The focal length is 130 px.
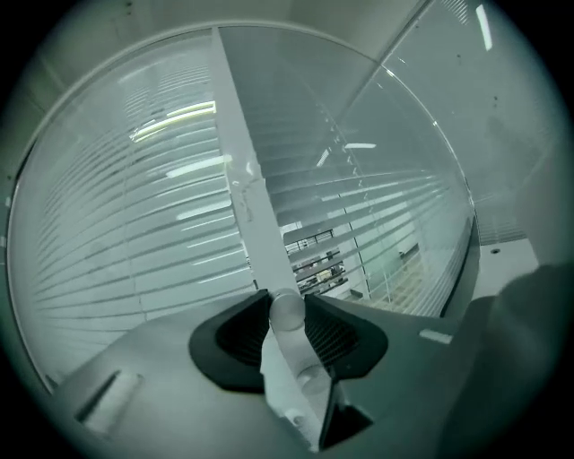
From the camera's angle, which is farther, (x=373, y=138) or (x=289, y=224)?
(x=373, y=138)

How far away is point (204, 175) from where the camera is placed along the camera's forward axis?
5.65 inches

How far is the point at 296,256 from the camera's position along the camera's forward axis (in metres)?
0.155

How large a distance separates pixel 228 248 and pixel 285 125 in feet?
0.678

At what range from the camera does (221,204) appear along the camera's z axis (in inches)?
5.59

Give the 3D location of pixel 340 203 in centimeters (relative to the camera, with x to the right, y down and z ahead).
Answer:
(7.5, -3.2, 18.3)

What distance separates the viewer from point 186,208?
0.133 meters

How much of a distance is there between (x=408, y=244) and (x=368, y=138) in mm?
234

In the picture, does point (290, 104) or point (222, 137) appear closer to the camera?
point (222, 137)

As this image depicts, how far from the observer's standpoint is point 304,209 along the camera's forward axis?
169 mm

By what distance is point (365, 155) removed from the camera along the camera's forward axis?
0.221m

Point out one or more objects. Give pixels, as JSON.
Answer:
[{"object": "white window post", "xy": [247, 178]}, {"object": "clear blind wand", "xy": [288, 312]}]

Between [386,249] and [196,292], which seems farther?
[386,249]

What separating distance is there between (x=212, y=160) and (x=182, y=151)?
4.9 centimetres

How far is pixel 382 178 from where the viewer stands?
220 millimetres

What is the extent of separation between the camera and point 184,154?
0.141 metres

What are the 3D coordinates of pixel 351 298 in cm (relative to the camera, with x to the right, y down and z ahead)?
(8.7, 9.9, 16.3)

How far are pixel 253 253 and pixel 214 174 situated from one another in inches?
4.24
